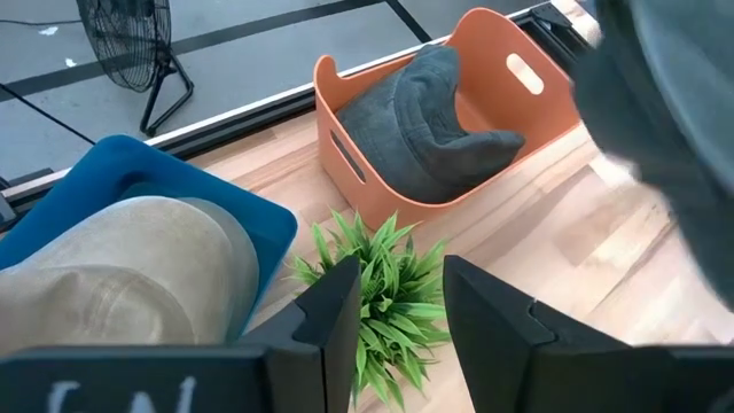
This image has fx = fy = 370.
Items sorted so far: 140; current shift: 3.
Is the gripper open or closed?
It is open.
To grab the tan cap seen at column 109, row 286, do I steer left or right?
left
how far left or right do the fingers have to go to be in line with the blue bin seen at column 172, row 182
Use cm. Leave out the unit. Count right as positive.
-20.1
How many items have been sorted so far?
140 items.
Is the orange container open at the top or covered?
The orange container is open at the top.
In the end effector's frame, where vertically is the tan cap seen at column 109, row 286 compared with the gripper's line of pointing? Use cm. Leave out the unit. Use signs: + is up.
-6.0
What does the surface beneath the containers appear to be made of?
The surface appears to be made of light-coloured wood.
